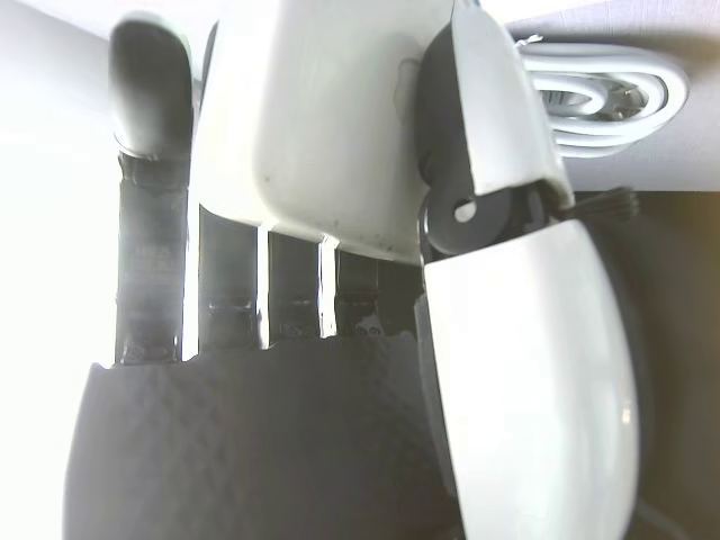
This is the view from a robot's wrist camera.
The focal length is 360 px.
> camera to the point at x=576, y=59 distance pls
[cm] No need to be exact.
17 cm
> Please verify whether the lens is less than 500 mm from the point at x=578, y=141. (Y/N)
Y
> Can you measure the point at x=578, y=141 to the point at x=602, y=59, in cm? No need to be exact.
5 cm
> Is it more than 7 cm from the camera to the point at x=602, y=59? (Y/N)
Y
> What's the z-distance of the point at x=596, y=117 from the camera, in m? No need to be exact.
0.20 m
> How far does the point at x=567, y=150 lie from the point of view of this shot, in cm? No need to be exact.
21 cm
